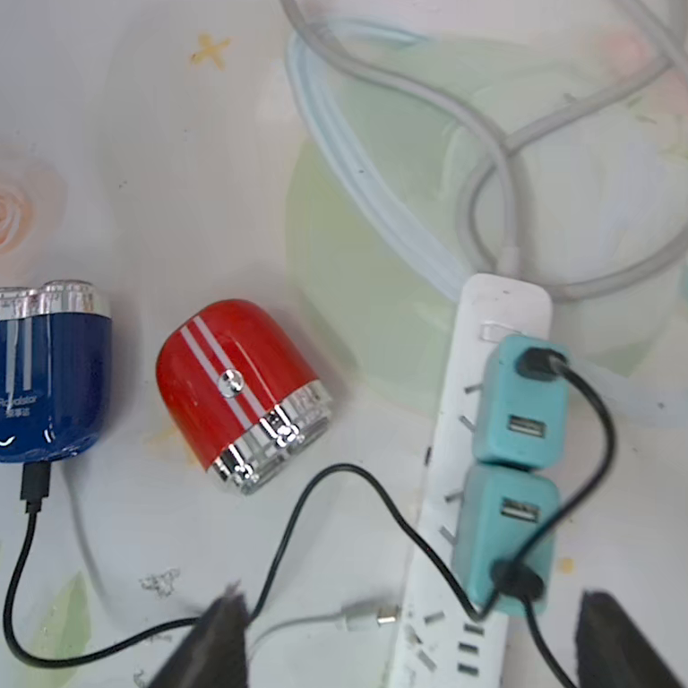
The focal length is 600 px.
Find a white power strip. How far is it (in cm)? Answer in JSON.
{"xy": [448, 656], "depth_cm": 22.0}
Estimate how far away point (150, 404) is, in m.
0.269
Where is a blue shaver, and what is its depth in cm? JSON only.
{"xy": [36, 331], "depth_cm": 24.4}
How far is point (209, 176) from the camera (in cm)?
30.1
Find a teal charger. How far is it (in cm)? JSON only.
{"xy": [526, 398], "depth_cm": 20.0}
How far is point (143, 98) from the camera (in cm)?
31.3
